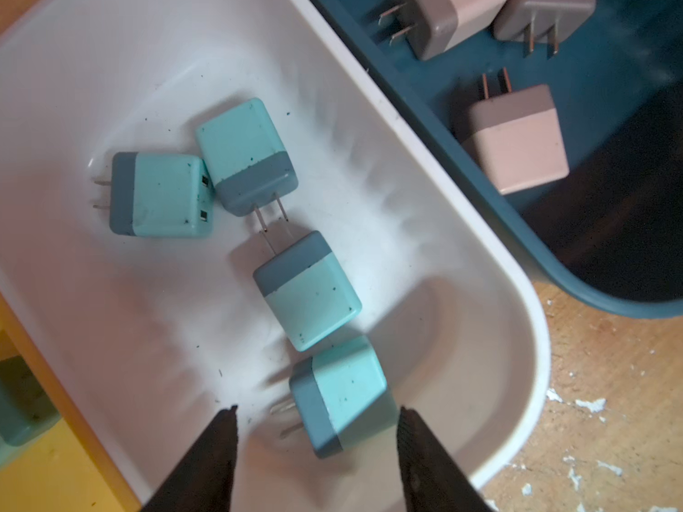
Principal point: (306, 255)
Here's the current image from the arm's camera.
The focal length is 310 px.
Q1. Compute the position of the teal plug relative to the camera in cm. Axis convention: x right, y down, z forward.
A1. (1.5, 6.6, 15.1)

